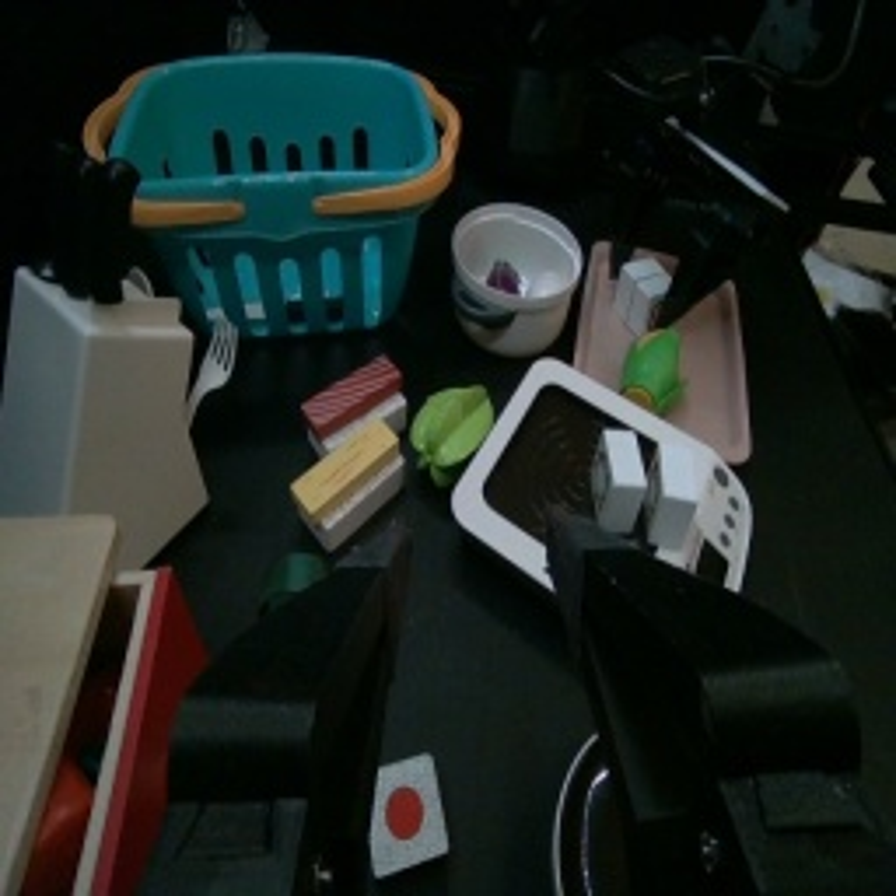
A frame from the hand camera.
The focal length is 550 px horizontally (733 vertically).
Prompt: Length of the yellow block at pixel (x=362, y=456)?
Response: Maybe 7.3 centimeters.

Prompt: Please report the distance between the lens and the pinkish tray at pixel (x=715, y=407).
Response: Roughly 45.6 centimeters from the viewpoint.

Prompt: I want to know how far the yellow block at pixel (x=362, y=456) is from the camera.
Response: Roughly 36.8 centimeters from the viewpoint.

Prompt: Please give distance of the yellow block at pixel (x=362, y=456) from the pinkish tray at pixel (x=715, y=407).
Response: 29.5 centimeters

